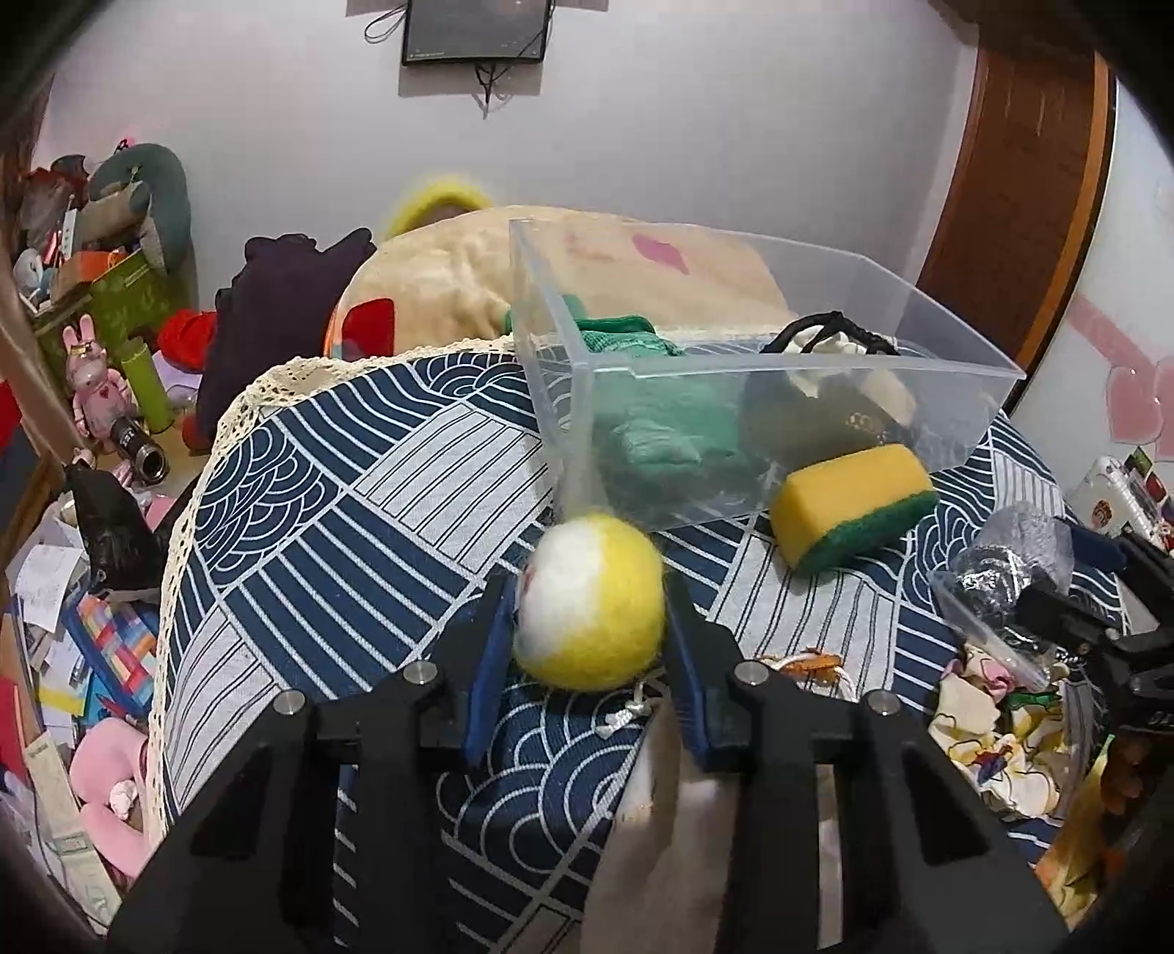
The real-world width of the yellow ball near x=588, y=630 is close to 3.4 cm.
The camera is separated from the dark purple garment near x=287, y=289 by 47.2 cm.
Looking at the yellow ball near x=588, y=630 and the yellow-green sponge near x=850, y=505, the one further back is the yellow-green sponge.
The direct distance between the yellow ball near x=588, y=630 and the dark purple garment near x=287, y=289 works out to 62.2 cm.
